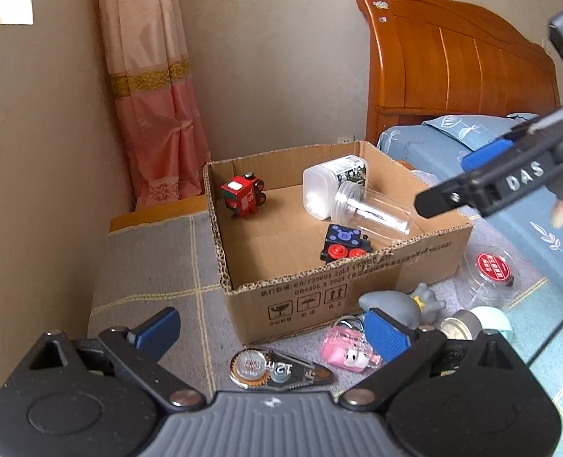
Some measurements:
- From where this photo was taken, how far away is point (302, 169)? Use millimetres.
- roughly 444 millimeters
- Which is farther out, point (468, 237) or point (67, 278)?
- point (67, 278)
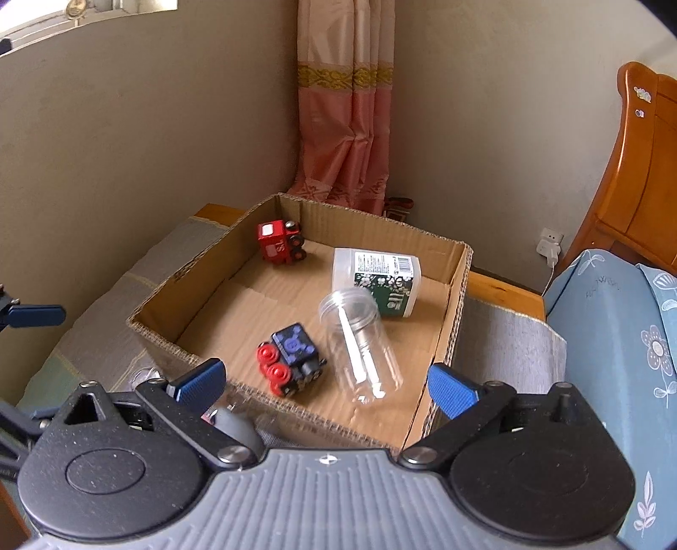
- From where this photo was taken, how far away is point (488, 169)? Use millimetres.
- roughly 885 millimeters
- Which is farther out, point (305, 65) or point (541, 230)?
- point (541, 230)
